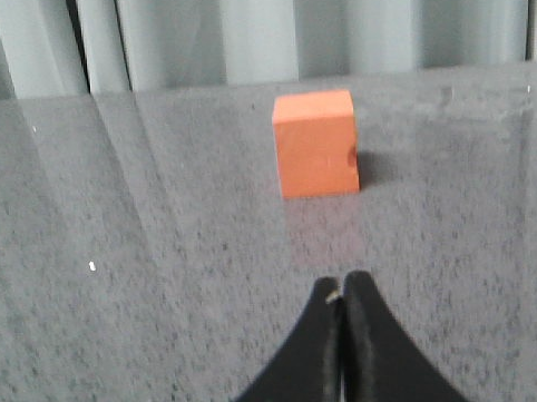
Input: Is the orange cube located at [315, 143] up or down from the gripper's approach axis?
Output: down
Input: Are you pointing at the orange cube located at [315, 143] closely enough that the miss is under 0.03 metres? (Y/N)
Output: N
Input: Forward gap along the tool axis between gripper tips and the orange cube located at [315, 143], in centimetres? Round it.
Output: 28 centimetres
